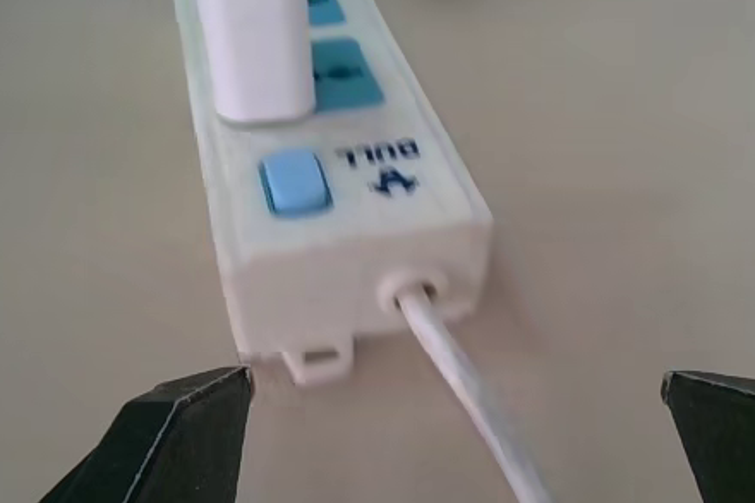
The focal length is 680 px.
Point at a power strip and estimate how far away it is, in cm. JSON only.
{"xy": [344, 208], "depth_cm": 14.7}
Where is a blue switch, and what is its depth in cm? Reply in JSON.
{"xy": [295, 186], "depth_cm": 14.7}
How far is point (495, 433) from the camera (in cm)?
14.3
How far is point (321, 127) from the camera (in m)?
0.164
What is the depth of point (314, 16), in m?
0.192
